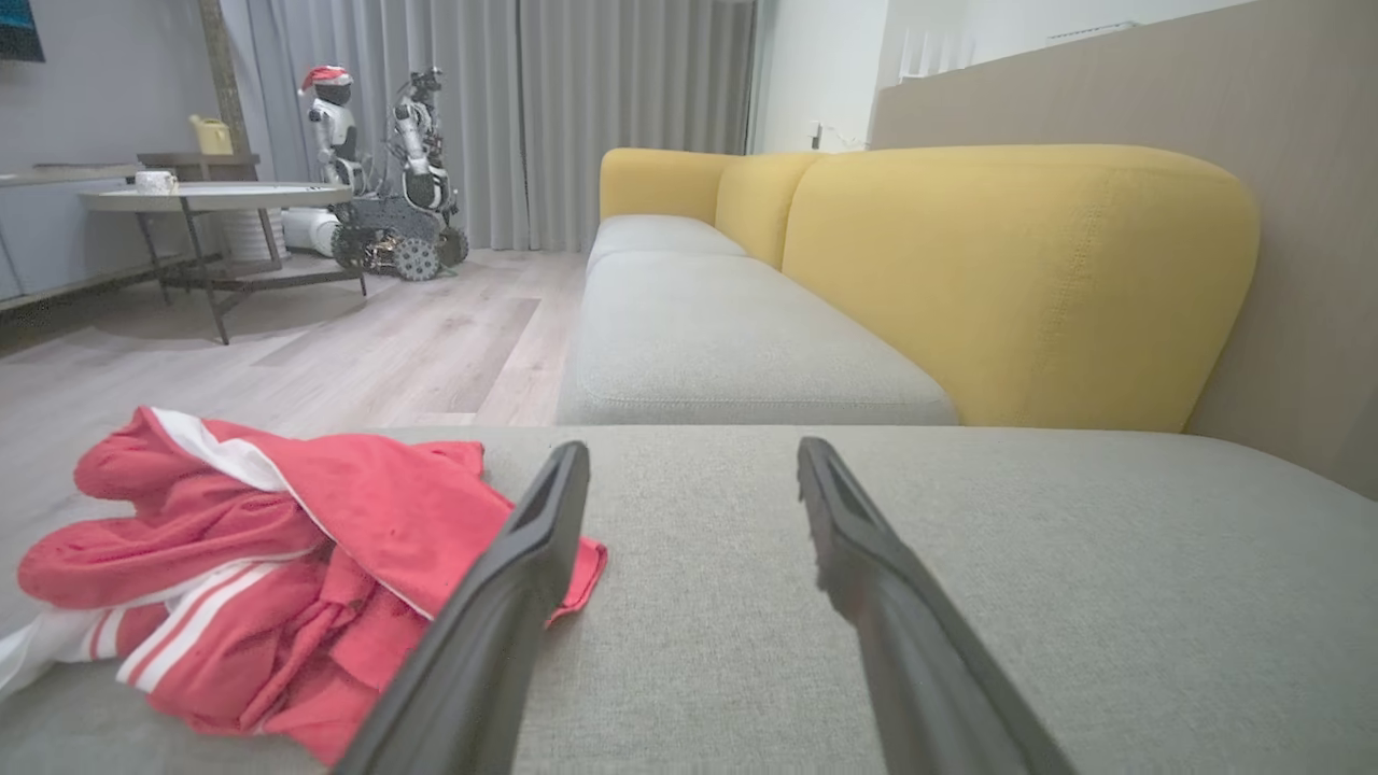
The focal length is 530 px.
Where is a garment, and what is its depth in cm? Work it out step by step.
Pixel: (261, 593)
Opposite edges: (221, 734), (285, 438)
Span in pixels = √((285 - 221)² + (734 - 438)²) = 303 px
Actual span ≈ 14.2 cm
Distance = focal length × actual span / span in pixels = 530 × 14.2 / 303 = 24.8 cm
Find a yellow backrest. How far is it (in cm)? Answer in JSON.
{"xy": [1040, 265], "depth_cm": 66.1}
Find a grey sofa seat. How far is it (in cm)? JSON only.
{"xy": [711, 346], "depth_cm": 77.6}
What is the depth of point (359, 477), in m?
0.286
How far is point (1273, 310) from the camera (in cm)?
65.2
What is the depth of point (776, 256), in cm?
173.9
